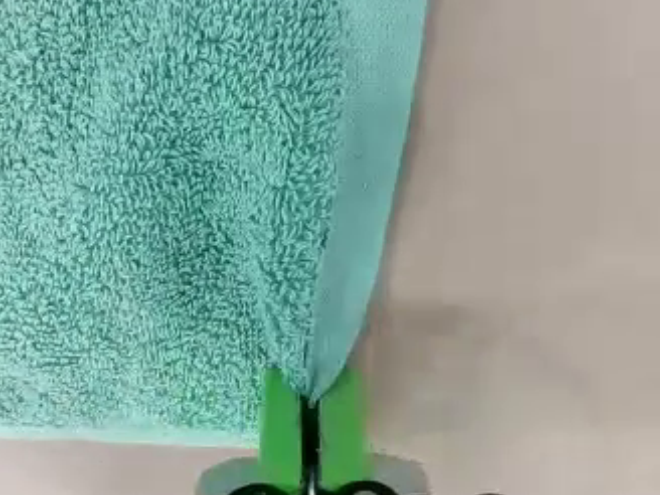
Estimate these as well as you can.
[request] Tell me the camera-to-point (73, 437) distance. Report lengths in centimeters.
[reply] 17.2
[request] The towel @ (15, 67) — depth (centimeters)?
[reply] 13.2
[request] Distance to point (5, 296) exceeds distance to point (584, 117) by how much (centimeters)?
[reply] 2.3
